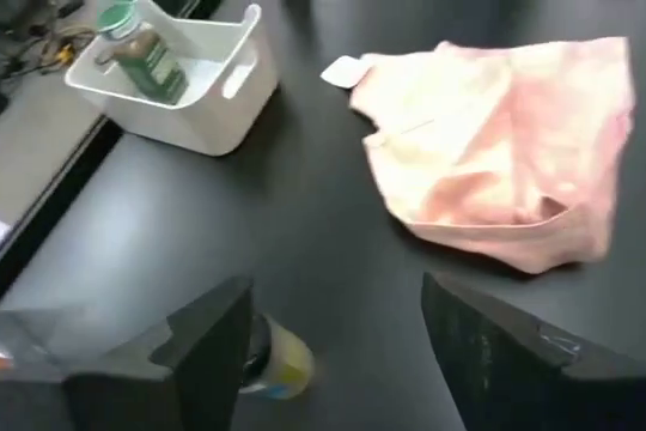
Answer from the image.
Distance from the claw tips to the green-lidded jar is estimated at 15.3 inches.
